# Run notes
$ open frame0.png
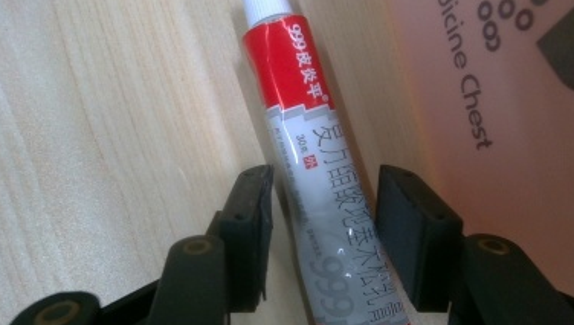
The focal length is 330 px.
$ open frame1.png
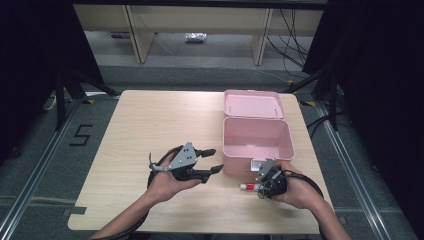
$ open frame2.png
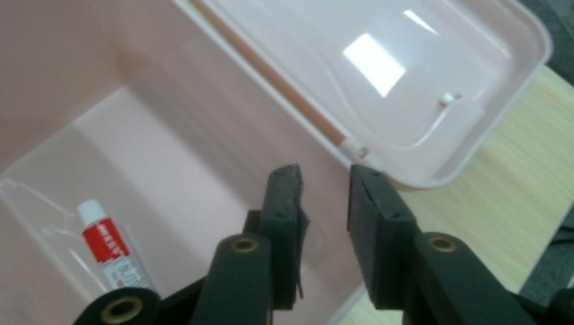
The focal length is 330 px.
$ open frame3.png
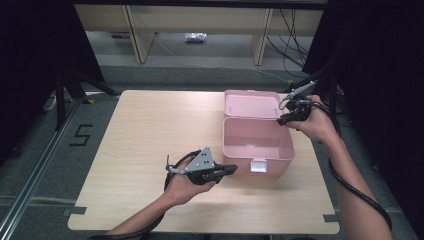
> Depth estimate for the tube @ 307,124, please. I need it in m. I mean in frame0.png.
Its depth is about 0.099 m.
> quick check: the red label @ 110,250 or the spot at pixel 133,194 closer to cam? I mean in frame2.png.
The red label @ 110,250, by the look of it.
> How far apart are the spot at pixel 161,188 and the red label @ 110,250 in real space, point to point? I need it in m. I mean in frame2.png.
Roughly 0.057 m.
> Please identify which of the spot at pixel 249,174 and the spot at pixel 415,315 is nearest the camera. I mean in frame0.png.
I'd say the spot at pixel 249,174.
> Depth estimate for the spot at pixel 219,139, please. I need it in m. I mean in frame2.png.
Depth: 0.265 m.
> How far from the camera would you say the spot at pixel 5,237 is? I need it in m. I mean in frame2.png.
About 0.236 m.
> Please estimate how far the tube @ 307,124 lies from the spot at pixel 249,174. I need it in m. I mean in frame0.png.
About 0.023 m, straight-line.
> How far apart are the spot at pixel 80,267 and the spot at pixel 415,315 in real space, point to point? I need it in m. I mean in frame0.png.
About 0.119 m.
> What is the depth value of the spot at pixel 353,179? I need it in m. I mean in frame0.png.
Roughly 0.101 m from the viewpoint.
